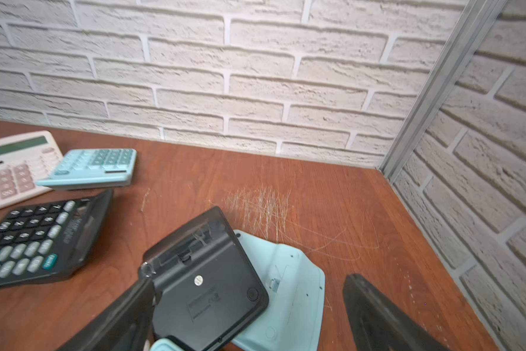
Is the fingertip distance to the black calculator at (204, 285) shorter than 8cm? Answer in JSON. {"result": false}
